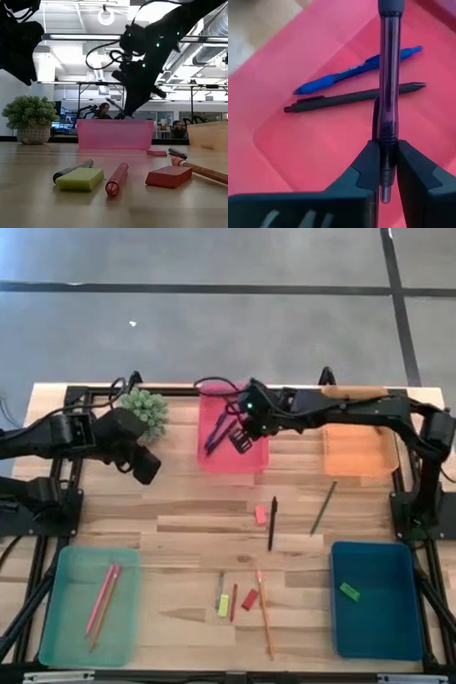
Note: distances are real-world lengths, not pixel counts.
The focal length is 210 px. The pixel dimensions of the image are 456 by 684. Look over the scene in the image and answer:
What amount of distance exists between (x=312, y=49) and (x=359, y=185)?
0.655 ft

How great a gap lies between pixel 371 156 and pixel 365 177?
1.8 centimetres

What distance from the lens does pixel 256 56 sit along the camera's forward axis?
0.805 ft

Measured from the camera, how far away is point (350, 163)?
0.658 ft

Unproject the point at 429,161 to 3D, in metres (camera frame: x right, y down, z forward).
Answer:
(0.034, 0.019, 0.076)

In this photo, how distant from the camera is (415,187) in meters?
0.071

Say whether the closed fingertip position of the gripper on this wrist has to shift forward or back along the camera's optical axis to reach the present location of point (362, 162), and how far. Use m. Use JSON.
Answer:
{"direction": "back", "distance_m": 0.028}

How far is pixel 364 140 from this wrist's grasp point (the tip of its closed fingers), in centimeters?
9.6

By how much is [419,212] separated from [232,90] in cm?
23.3

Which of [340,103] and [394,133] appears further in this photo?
[340,103]

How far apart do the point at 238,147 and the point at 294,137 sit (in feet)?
0.193

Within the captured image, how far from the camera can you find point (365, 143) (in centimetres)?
20.2

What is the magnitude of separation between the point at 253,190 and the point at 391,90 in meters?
0.183

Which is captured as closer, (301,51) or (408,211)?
(408,211)

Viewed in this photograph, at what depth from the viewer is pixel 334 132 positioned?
8.26 inches

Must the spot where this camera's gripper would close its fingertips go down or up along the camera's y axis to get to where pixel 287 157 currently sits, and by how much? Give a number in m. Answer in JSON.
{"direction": "down", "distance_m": 0.024}

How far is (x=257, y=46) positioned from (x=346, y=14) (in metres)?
0.108

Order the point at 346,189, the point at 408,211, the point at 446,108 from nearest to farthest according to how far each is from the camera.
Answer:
the point at 346,189
the point at 408,211
the point at 446,108

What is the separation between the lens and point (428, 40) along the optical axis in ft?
0.692

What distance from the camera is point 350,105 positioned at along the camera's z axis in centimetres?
21.3

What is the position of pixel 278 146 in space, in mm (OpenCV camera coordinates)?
(-62, 33, 218)

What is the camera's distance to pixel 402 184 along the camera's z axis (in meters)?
0.088

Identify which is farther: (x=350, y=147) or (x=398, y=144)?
(x=350, y=147)

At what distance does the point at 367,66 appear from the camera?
8.39 inches

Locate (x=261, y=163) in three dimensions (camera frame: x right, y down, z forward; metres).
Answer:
(-0.079, 0.050, 0.217)

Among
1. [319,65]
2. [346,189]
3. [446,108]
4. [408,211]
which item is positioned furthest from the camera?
[319,65]

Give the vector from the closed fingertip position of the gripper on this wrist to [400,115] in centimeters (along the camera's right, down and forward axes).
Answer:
(3.4, -1.7, 9.4)
